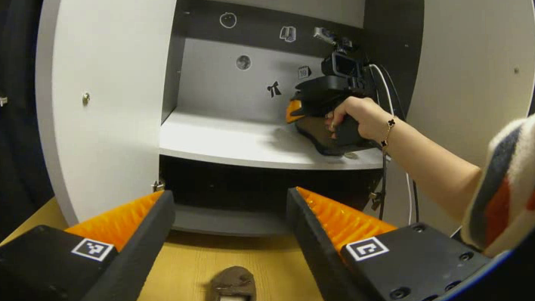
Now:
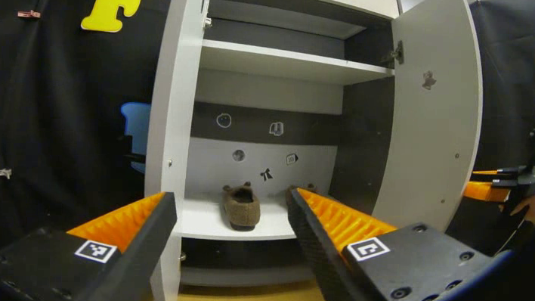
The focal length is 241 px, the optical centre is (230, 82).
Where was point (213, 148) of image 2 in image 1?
[213, 52]
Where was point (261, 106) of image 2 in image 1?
[272, 8]
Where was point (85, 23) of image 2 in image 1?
out of view
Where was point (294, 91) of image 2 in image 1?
out of view
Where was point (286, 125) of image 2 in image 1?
[298, 30]
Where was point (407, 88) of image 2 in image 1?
out of view
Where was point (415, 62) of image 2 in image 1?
out of view
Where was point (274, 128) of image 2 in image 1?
[285, 33]
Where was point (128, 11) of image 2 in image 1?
out of view
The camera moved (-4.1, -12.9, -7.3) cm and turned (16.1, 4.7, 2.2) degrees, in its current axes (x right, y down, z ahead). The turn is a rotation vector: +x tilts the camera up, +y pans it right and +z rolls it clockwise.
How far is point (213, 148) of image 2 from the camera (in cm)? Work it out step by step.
In image 1: (213, 52)
Lens distortion: too large to triangulate
Estimated depth: about 68.9 cm
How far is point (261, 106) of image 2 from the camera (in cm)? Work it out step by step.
In image 1: (272, 8)
Lens distortion: too large to triangulate
Estimated depth: about 72.6 cm
